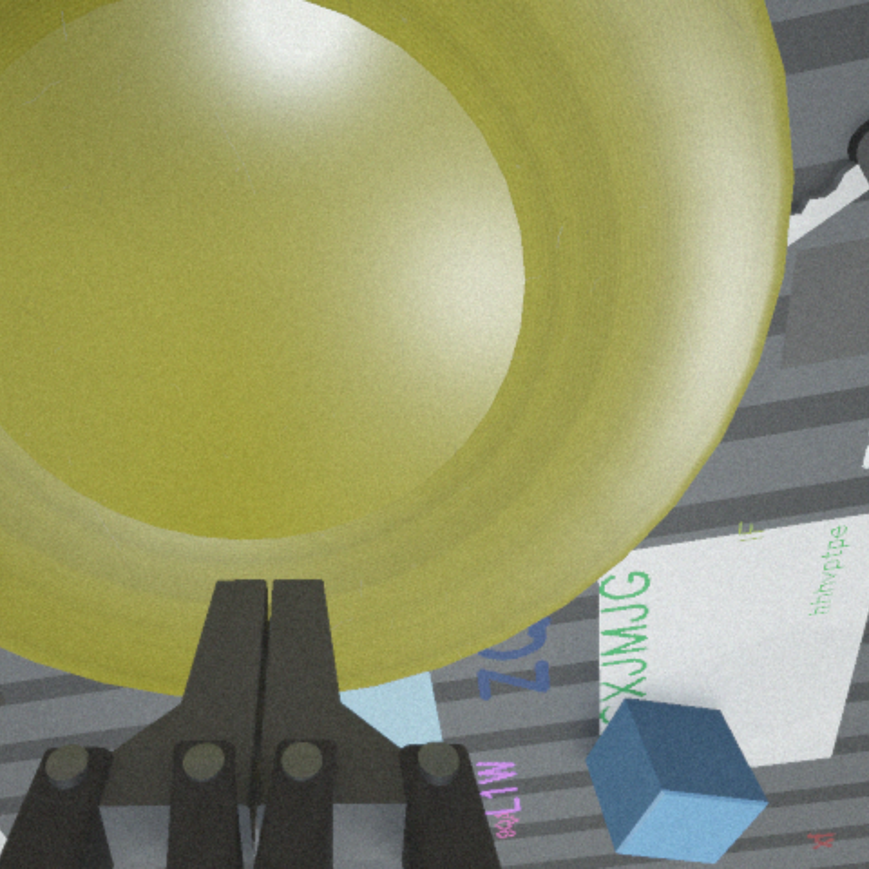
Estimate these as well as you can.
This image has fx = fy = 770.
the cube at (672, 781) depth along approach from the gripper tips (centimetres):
6.7
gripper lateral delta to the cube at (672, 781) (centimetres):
right: 12.1
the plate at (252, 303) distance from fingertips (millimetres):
91
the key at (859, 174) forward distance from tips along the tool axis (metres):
0.091
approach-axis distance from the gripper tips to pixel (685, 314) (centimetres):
7.9
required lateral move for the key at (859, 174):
right
